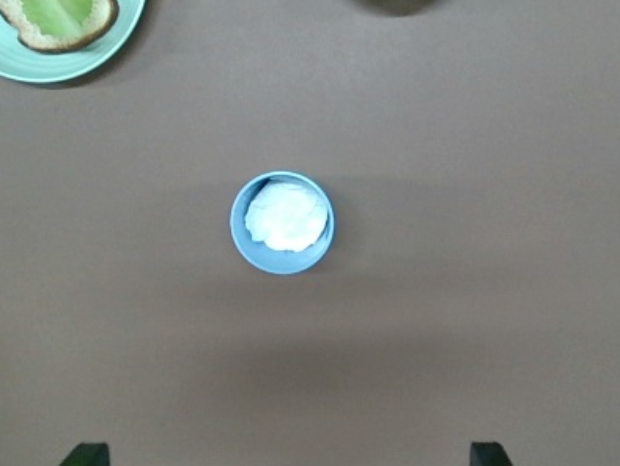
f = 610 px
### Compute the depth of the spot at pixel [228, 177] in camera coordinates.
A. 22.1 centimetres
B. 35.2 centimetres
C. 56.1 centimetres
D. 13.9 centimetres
C.

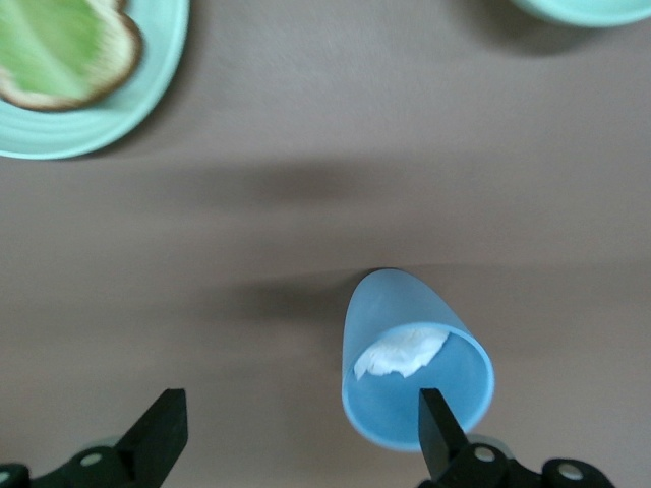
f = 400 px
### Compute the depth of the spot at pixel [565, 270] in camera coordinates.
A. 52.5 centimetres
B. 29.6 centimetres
B.

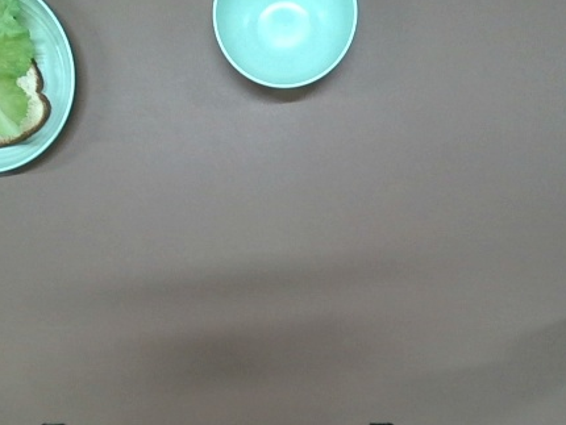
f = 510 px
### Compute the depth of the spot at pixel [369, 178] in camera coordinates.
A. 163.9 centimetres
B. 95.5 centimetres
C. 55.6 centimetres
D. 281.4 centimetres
C.

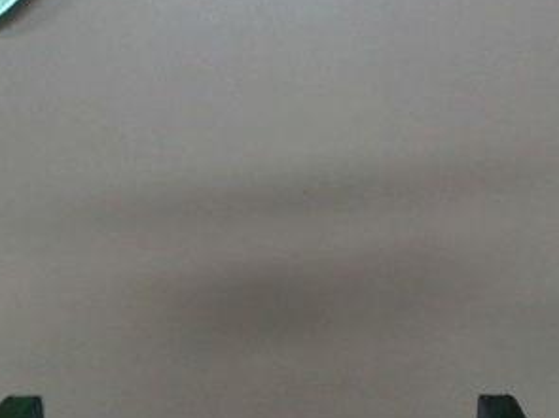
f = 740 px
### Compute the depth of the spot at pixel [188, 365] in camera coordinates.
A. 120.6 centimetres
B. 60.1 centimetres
B.

